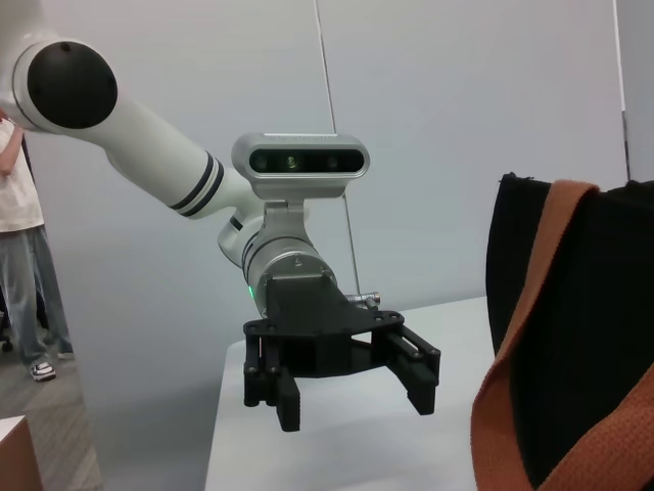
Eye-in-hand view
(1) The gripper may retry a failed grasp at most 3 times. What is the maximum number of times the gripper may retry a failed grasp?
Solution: It may retry at most 3 times.
(2) Would you say the bag @ (584,337) or the spot at (141,354) is farther from the camera?
Solution: The spot at (141,354)
(3) The spot at (346,21) is how far from the camera? A rough figure will do.
Solution: 82 cm
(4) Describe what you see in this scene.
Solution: A white robot arm with a silver camera and a black gripper reaches over a white table in front of a pale grey partition. A black fabric item with an orange-brown strap is on the right. At the left edge, part of a person in jeans and sneakers can be seen.
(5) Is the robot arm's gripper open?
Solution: Yes, its two black jaws are spread apart.
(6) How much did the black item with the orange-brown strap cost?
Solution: Can't tell from the photo.
(7) The spot at (141,354) to the bag @ (584,337), how far? A rough figure will do.
Solution: 66 cm
